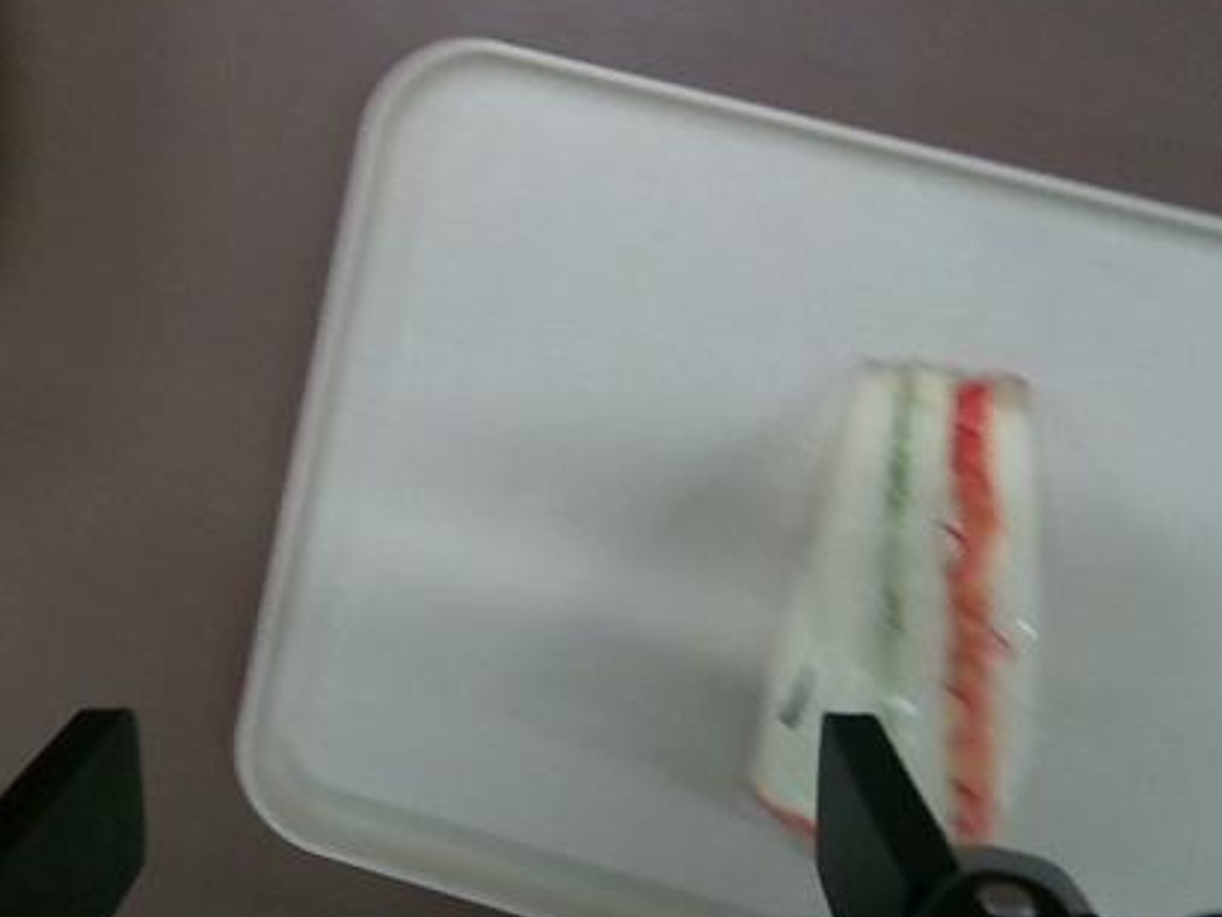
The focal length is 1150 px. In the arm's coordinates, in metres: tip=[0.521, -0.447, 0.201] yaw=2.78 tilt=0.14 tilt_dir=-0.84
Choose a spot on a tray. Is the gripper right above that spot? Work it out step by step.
Tray: at (615, 286)
Spot straight below the gripper: (611, 464)
Gap right in the picture ≈ 0.002 m
Gap up in the picture ≈ 0.055 m
Picture right, in the arm's axes = (cos(yaw), sin(yaw)) = (cos(2.78), sin(2.78)) = (-0.935, 0.354)
Picture up, in the arm's axes = (-sin(yaw), cos(yaw)) = (-0.354, -0.935)
Move = gap right · picture right + gap up · picture up = 0.002 · (-0.935, 0.354) + 0.055 · (-0.354, -0.935) = (-0.021, -0.051) m
New position = tip + move = (0.521, -0.447) + (-0.021, -0.051) = (0.500, -0.498) m
Length of the move = √((-0.021)² + (-0.051)²) = 0.055 m
Lined up (within 0.02 m)? 0.055 ≥ 0.02, so no
